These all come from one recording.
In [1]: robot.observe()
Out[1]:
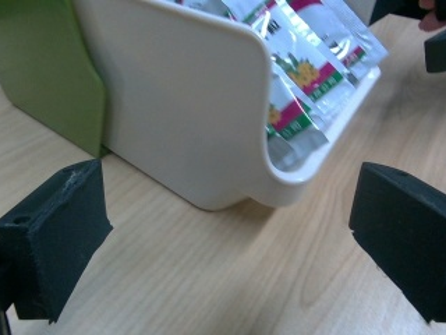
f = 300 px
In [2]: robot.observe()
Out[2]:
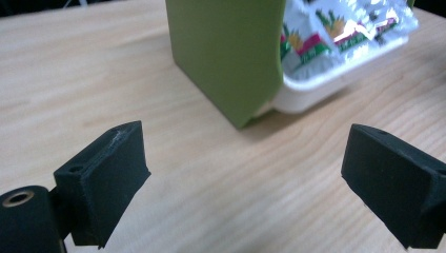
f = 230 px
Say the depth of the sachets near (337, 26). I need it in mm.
about 158 mm
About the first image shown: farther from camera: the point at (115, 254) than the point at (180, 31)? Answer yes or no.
yes
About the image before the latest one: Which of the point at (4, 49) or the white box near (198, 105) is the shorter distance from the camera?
the white box near (198, 105)
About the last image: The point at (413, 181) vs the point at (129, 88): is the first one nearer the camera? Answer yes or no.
yes
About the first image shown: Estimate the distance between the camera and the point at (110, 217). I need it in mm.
about 173 mm
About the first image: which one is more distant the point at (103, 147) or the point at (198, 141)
the point at (103, 147)
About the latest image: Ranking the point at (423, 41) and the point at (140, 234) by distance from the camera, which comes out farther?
the point at (423, 41)
